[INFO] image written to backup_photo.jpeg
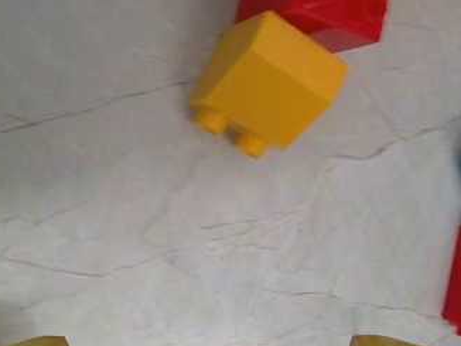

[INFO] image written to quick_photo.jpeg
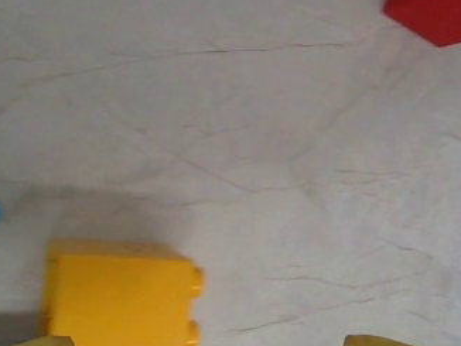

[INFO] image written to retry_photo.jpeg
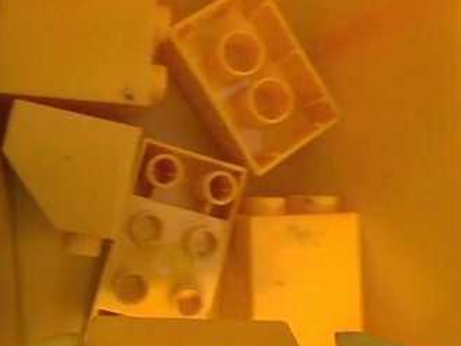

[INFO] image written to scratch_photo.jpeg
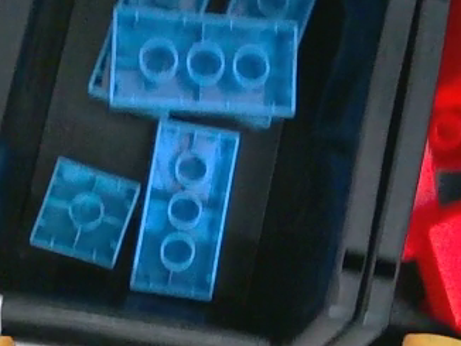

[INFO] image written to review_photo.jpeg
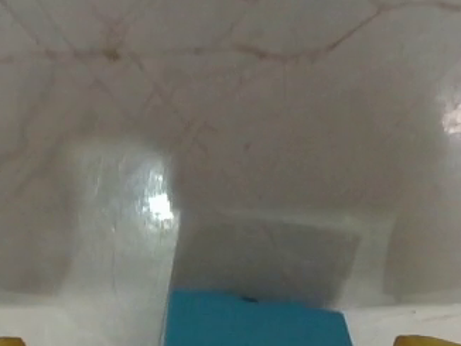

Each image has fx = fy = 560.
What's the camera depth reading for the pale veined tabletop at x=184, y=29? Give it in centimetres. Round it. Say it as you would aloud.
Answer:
eight centimetres
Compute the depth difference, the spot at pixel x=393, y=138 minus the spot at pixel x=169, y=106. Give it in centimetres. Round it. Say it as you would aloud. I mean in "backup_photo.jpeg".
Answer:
four centimetres
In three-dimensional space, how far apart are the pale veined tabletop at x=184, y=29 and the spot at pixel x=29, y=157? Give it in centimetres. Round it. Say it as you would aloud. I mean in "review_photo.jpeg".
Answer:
three centimetres
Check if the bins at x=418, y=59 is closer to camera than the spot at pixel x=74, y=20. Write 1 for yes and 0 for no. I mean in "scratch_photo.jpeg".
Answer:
1
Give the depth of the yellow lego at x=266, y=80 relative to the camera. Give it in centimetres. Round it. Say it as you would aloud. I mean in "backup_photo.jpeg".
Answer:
sixteen centimetres
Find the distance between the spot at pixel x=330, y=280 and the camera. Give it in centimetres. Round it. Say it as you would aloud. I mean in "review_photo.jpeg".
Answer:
ten centimetres
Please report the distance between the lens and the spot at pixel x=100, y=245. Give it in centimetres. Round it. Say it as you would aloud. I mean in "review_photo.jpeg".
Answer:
ten centimetres
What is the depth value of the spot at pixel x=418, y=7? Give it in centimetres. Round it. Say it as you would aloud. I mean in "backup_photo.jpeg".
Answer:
twenty-two centimetres
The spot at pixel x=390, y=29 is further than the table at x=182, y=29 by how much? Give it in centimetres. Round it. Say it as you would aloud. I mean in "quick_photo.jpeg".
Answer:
three centimetres
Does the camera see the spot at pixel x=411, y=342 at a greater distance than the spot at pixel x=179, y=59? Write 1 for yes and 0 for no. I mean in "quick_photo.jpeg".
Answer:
1
